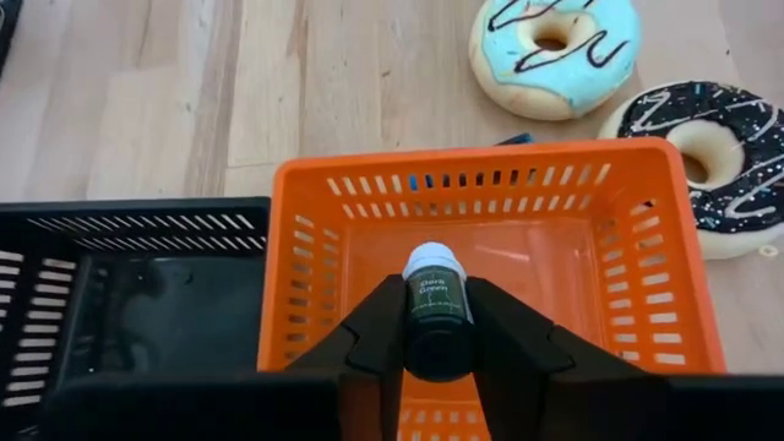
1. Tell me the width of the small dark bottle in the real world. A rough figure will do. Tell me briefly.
14 millimetres
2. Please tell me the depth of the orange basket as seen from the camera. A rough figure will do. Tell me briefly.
Around 174 millimetres.
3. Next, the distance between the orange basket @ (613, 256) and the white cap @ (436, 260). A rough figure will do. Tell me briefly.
Approximately 109 millimetres.
